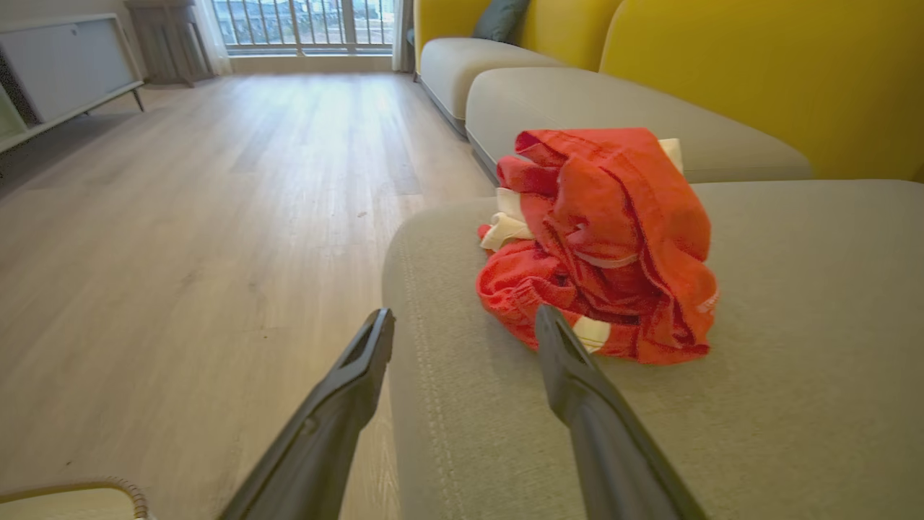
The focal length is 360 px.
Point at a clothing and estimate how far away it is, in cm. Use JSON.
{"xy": [599, 246], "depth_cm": 23.8}
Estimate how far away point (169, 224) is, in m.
1.10
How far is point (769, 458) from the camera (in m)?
0.21
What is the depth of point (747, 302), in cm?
31.5
